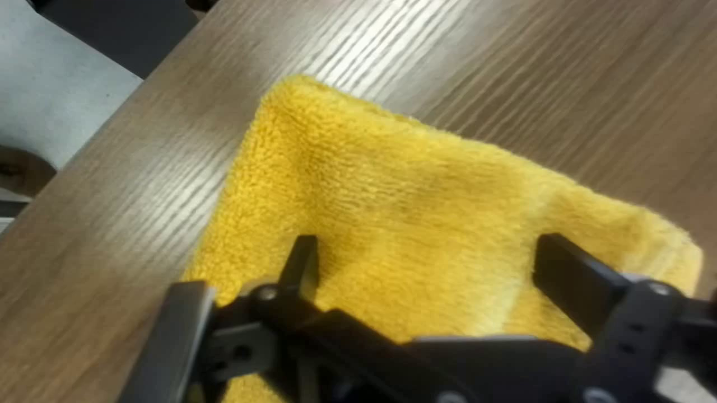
- In this image, which is closer: the spot at pixel (138, 103) or the spot at pixel (648, 348)?
= spot at pixel (648, 348)
- In this image, which is closer: the spot at pixel (102, 21) or the spot at pixel (285, 103)?
= spot at pixel (285, 103)
- what depth is the spot at pixel (454, 93) at
Answer in inches. Just the number.
= 6.6
- In this photo, does the folded bright yellow plush towel at (392, 224) lie less than 4 inches from the point the shot was taken from? Yes or no?
= no
- how far away is the spot at pixel (226, 221) from the camera in this shot
Answer in inches. Just the number.
= 6.0
- Tell me how far into the scene the spot at pixel (403, 84) sits, measured from the camera. Answer in inches. Just the number.
= 6.6
- Give the 3D distance separating the folded bright yellow plush towel at (392, 224) and the spot at pixel (648, 348). Answer in inches. Just the number.
= 3.4
